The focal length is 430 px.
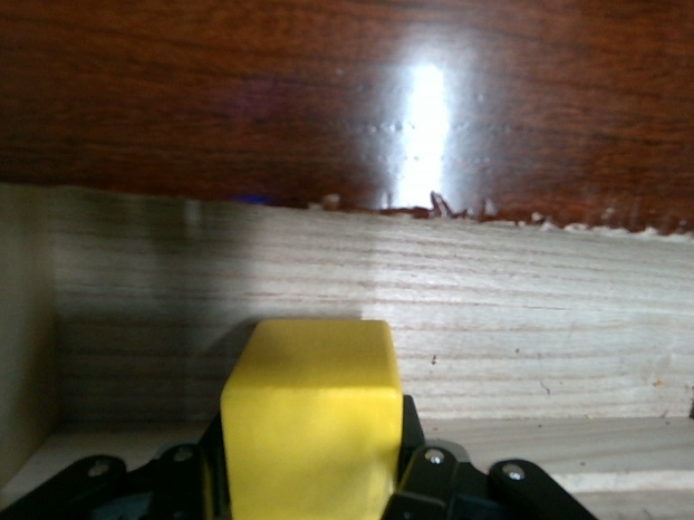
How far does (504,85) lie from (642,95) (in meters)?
0.031

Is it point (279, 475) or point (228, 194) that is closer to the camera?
point (228, 194)

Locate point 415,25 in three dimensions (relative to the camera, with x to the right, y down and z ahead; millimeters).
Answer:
(13, -44, 80)

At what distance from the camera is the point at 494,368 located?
194 millimetres

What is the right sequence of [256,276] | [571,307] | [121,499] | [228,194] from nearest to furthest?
1. [228,194]
2. [121,499]
3. [256,276]
4. [571,307]

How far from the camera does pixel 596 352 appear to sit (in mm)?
201

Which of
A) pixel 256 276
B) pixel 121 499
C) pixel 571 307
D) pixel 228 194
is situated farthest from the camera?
pixel 571 307

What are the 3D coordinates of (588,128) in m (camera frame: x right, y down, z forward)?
(0.050, -0.027, 0.089)

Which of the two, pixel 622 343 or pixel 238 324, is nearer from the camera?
pixel 238 324

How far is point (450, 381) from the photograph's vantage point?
0.630 ft

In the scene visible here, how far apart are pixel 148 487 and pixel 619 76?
141 millimetres

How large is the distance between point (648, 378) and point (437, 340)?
0.371 feet

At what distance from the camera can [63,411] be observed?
0.170 meters

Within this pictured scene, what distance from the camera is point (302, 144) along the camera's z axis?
0.266ft

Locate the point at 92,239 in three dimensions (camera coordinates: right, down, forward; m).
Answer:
(-0.095, -0.008, 0.161)

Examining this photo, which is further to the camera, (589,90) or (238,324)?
(238,324)

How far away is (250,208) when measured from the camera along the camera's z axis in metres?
0.167

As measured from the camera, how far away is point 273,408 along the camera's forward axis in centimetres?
11.7

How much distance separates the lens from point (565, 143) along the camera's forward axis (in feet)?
0.290

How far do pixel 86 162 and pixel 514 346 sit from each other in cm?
17.9

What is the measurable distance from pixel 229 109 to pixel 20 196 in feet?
0.353

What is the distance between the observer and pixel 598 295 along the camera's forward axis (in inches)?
7.70

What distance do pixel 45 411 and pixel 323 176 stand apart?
151 millimetres
